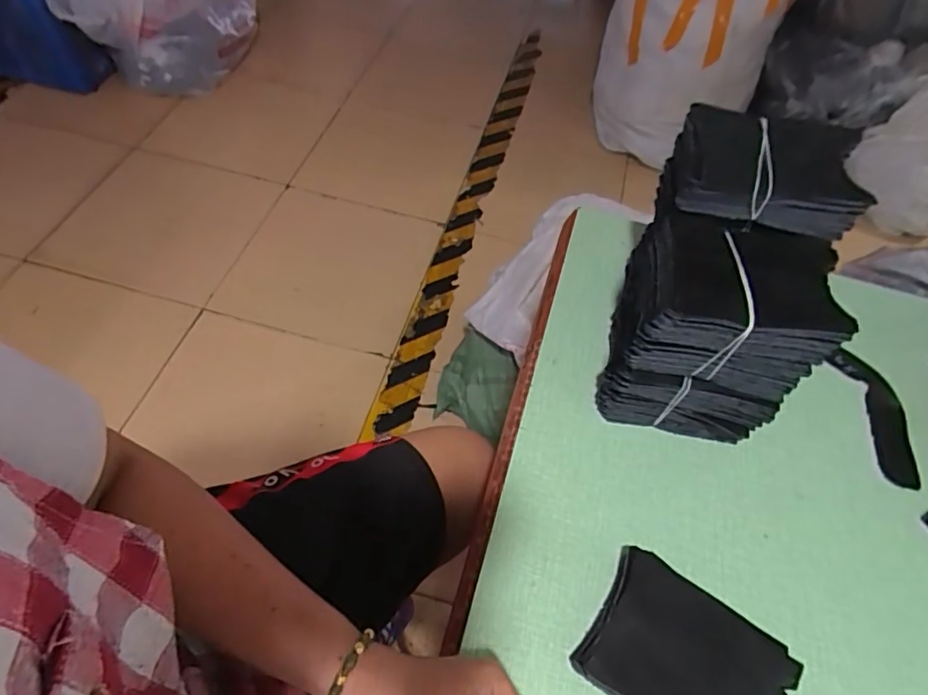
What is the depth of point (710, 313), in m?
0.408
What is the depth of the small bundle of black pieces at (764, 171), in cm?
41.9
